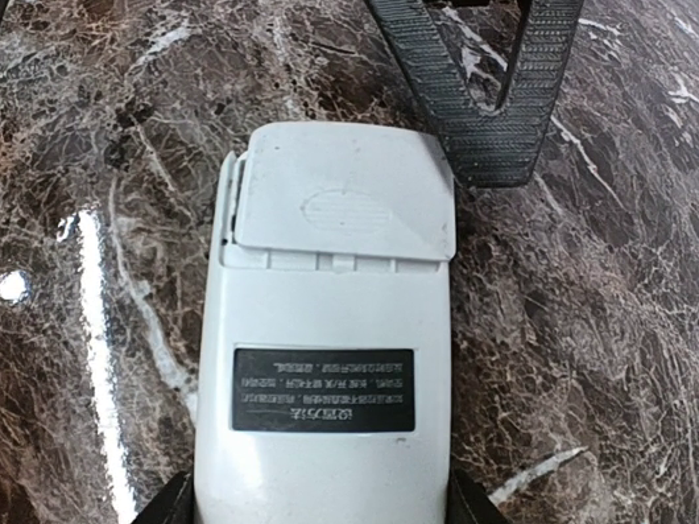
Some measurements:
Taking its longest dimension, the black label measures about 3.6 centimeters.
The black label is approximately 1.7 centimeters in width.
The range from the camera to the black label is 8.8 centimeters.
